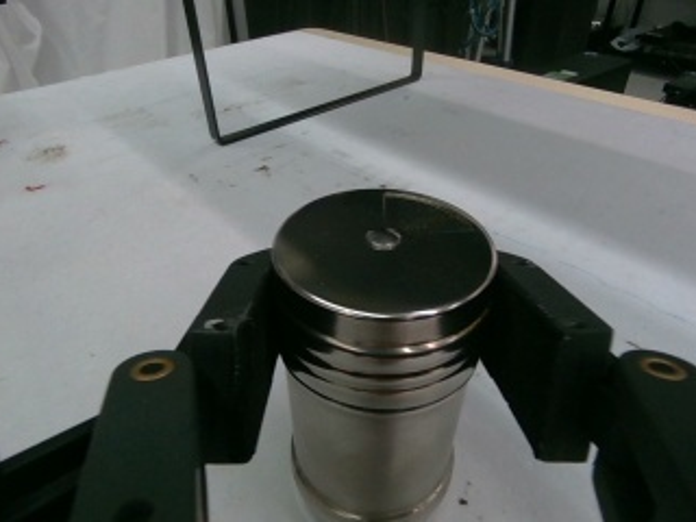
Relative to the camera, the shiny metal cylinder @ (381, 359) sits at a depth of 7.3 centimeters.
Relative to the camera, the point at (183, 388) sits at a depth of 6.1 centimeters.
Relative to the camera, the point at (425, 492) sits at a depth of 9.3 centimeters.
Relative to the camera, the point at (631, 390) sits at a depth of 6.2 centimeters.
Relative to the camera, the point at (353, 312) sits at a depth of 7.1 centimeters.
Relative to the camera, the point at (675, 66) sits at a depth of 240.6 centimeters.
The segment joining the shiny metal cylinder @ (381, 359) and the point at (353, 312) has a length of 0.9 centimeters.
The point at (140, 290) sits 19.8 centimeters from the camera.
